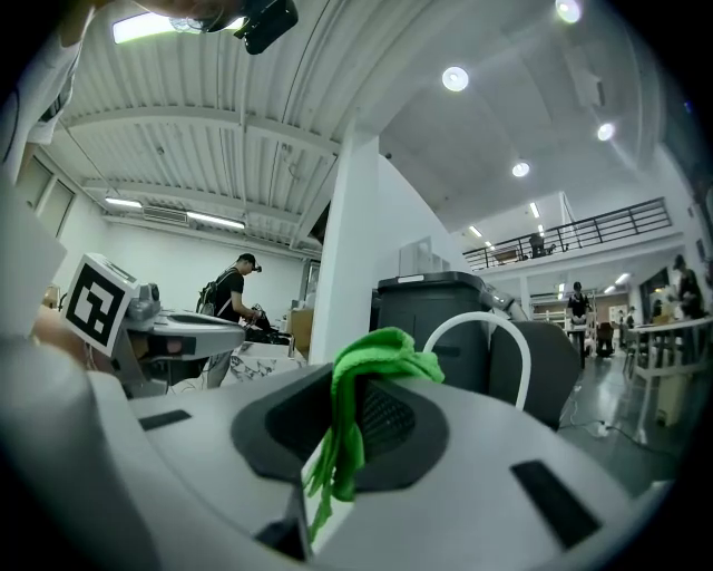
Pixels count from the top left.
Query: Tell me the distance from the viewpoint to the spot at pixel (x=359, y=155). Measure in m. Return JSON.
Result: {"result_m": 1.03}
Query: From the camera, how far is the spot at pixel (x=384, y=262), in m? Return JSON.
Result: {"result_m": 2.10}
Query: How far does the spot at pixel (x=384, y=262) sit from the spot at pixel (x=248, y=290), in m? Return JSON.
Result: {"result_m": 2.94}
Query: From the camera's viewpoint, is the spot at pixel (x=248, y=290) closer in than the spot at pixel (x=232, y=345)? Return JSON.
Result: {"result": false}
